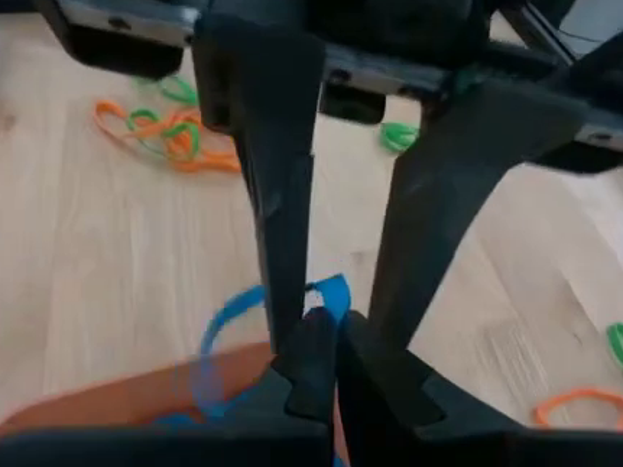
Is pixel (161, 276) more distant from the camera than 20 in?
no
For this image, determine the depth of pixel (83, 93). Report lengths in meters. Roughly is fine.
About 0.38 m.
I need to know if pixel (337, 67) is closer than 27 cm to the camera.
yes
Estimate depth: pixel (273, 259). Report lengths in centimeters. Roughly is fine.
I'd estimate 11 cm.
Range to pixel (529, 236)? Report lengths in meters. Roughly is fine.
Roughly 0.34 m from the viewpoint.
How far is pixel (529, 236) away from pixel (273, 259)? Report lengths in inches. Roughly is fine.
Roughly 11 in.
